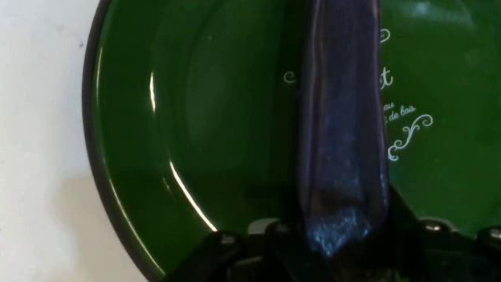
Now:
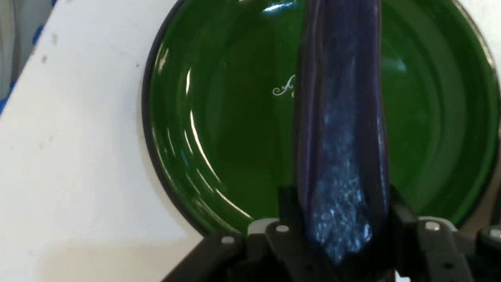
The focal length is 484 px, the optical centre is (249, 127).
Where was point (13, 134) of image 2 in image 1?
out of view
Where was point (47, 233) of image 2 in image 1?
out of view
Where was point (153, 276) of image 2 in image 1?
out of view
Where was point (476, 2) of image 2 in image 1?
out of view
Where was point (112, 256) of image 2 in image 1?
out of view
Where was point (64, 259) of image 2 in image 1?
out of view
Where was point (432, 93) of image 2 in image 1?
out of view
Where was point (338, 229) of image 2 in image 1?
moved
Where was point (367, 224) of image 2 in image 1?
moved
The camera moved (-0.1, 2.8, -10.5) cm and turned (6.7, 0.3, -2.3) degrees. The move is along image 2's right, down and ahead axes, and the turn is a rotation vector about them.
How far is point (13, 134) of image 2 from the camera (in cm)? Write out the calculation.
In image 1: out of view, so can't triangulate
Depth by eye ≈ 32.2 cm
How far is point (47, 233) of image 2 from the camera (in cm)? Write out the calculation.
In image 1: out of view, so can't triangulate
Depth by eye ≈ 30.7 cm
